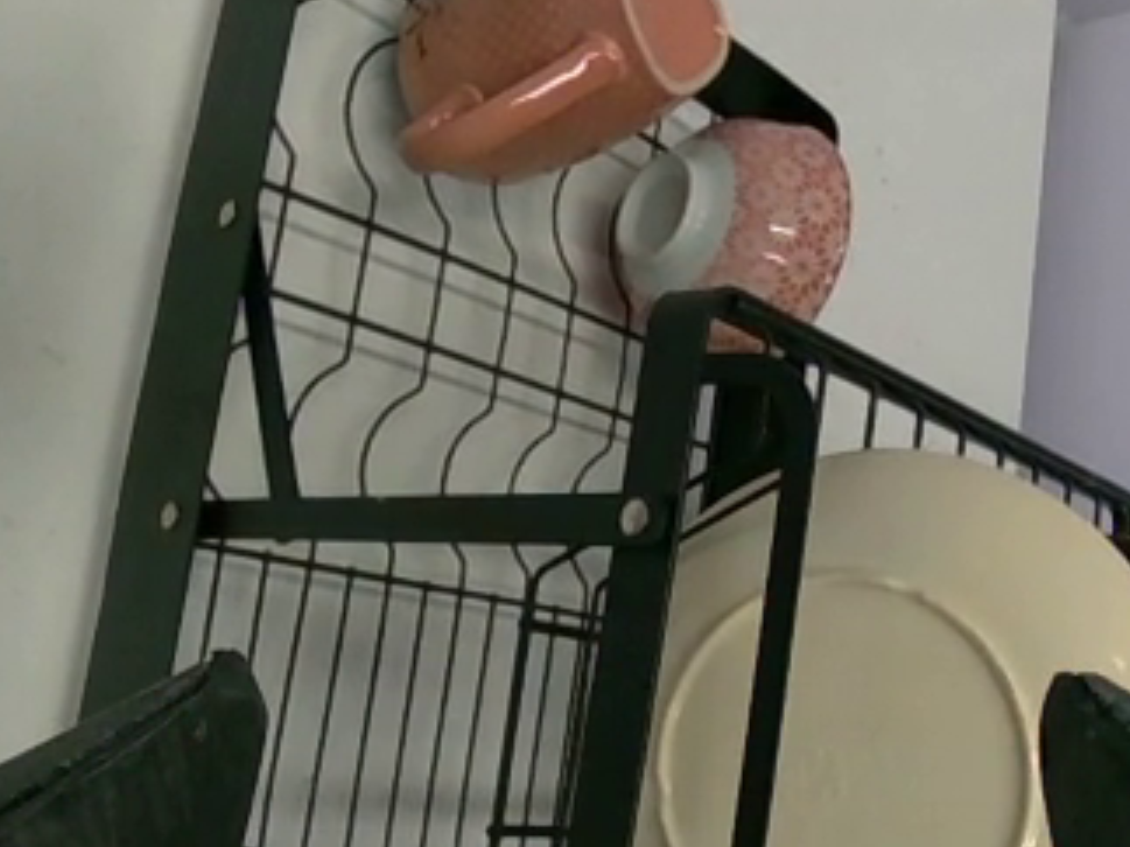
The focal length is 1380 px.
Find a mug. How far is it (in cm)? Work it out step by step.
Position in the image: (551, 43)
Opposite edges: (403, 92), (722, 12)
Size in pixels = √((722 - 403)² + (92 - 12)²) = 329 px
Physical size ≈ 11.9 cm
Distance = focal length · physical size / size in pixels = 1380 · 11.9 / 329 = 49.9 cm
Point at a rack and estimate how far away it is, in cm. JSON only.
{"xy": [253, 523], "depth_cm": 39.0}
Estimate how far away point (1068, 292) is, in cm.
101.5
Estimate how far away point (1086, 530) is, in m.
0.301
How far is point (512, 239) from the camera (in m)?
0.563
